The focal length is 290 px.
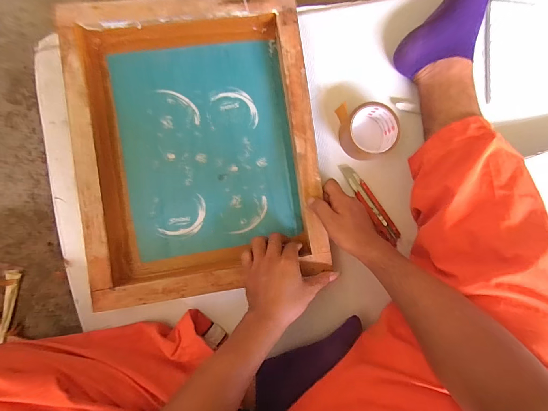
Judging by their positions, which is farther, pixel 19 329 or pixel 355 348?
pixel 19 329

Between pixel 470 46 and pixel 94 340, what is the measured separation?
77.7cm

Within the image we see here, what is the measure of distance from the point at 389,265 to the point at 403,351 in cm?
12.1

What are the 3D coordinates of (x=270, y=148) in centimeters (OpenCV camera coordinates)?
(-0.6, -10.1, 50.2)

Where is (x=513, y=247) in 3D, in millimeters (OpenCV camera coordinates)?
(311, 54, 359)

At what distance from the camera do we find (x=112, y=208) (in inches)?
18.18

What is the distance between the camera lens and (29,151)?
1.760ft

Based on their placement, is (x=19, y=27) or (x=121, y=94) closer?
(x=121, y=94)

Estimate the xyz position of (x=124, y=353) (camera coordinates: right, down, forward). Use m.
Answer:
(-0.230, 0.229, 0.460)

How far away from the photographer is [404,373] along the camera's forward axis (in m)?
0.37

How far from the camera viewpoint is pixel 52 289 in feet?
1.76

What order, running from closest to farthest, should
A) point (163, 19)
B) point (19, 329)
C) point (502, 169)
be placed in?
point (502, 169) < point (163, 19) < point (19, 329)

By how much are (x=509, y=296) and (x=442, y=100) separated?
1.017 feet

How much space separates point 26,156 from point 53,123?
0.415ft

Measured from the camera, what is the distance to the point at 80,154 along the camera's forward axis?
43.9cm

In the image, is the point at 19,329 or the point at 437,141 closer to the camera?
the point at 437,141

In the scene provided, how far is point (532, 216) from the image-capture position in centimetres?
37.4

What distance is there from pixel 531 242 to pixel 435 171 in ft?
0.50

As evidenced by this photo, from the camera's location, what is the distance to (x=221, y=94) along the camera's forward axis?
0.49 m

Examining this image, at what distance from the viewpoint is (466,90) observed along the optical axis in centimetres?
45.1

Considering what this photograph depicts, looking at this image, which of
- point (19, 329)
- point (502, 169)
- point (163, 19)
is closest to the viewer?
point (502, 169)

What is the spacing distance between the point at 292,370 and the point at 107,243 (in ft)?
1.13

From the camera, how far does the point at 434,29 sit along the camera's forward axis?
1.493ft
